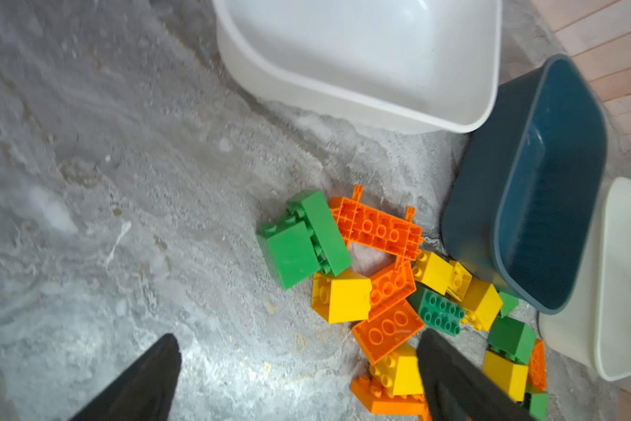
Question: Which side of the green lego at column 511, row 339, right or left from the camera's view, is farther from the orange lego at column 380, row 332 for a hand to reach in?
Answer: right

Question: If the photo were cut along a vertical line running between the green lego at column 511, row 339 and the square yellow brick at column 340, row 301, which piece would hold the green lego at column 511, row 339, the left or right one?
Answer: right

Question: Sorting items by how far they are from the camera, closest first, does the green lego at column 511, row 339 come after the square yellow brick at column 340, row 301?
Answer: yes

